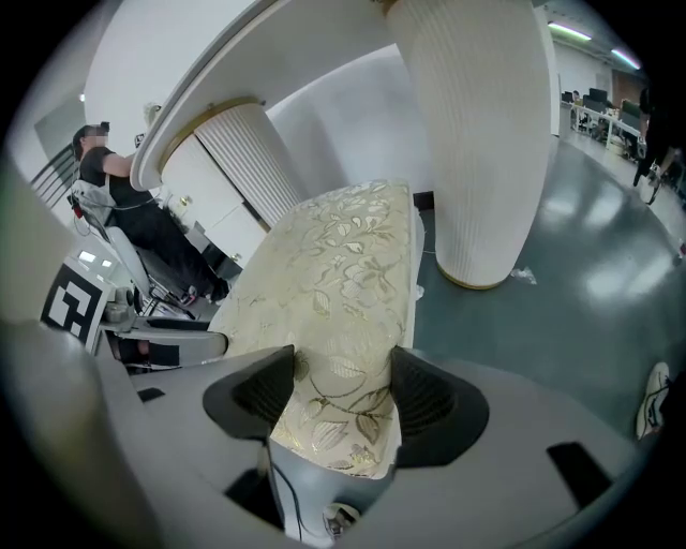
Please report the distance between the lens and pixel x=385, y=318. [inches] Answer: 4.1 in
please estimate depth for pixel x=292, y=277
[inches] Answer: 5.7 in
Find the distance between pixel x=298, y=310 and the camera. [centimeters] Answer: 12.5 cm
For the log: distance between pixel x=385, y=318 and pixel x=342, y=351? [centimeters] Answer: 3.6 cm
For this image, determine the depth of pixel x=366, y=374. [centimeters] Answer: 9.2 cm
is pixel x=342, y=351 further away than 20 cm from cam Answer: No
